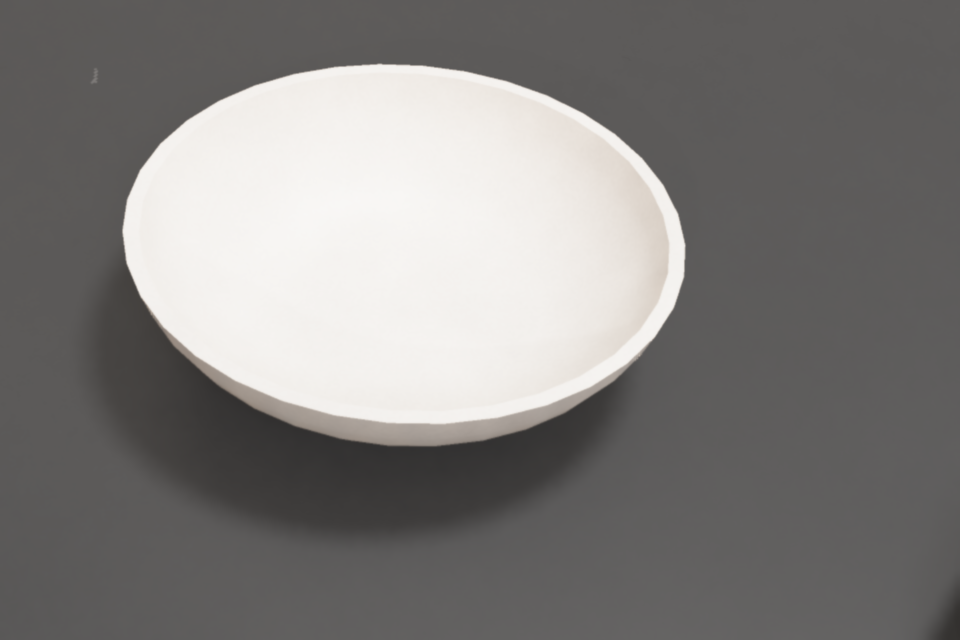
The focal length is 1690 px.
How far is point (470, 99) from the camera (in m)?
0.37
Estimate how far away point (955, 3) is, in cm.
46.6
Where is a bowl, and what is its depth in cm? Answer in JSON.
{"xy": [403, 252], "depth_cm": 36.2}
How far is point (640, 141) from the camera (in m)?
0.41
